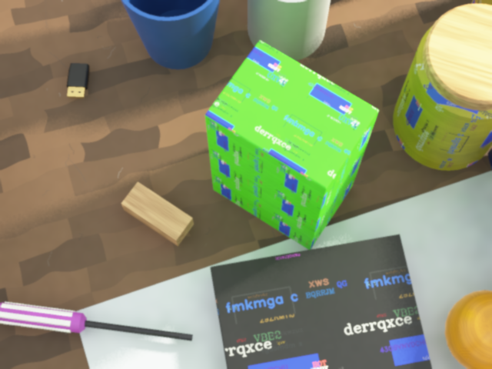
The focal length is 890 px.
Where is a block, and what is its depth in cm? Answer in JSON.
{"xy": [157, 214], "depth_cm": 70.7}
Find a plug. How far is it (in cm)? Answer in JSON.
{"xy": [78, 80], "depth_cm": 75.6}
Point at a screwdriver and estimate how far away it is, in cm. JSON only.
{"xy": [68, 321], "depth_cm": 68.0}
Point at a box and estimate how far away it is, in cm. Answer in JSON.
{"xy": [286, 143], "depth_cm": 57.6}
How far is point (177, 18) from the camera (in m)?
0.662
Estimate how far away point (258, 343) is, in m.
0.668
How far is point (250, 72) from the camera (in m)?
0.593
